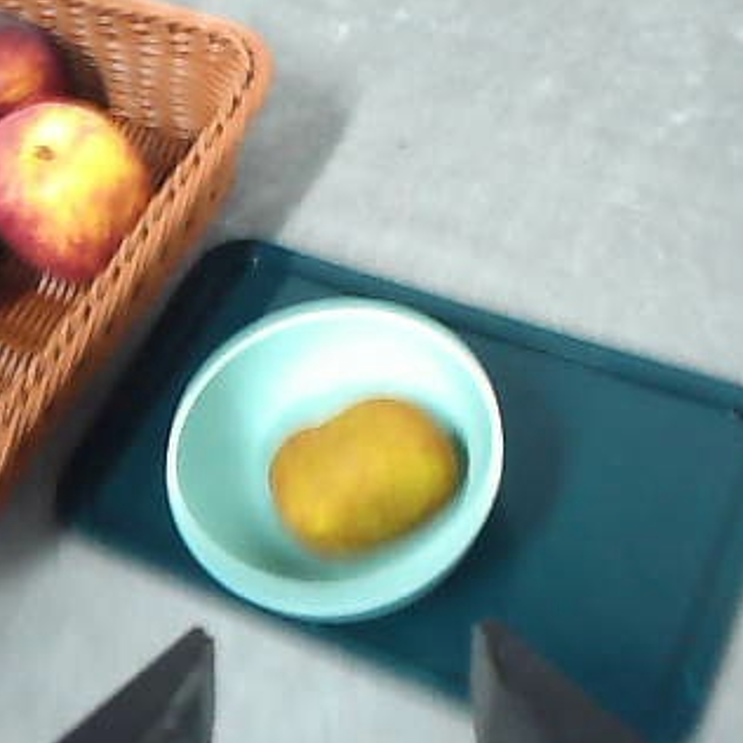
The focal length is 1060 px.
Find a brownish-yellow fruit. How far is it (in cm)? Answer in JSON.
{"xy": [358, 478], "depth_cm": 37.4}
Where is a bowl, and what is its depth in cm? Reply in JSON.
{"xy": [323, 356], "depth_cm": 41.8}
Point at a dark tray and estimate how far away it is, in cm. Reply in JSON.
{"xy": [614, 551], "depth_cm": 39.8}
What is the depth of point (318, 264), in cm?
47.9
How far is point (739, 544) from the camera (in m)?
0.389
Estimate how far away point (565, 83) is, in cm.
51.7
